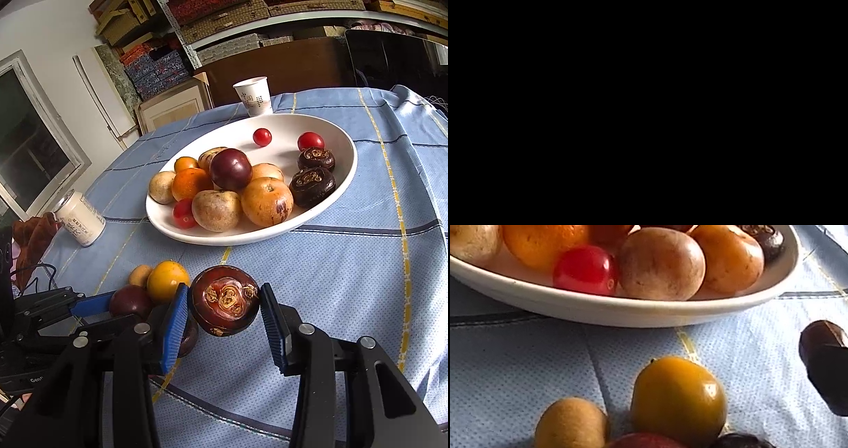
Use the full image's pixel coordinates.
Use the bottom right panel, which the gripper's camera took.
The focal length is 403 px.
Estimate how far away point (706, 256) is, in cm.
20.0
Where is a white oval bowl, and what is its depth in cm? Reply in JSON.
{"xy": [503, 284], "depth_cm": 15.0}
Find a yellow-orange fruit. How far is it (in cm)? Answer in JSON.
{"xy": [678, 403], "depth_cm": 13.8}
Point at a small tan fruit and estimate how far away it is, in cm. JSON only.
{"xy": [570, 434], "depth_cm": 13.0}
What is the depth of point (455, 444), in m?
0.141
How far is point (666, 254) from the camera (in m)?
0.174
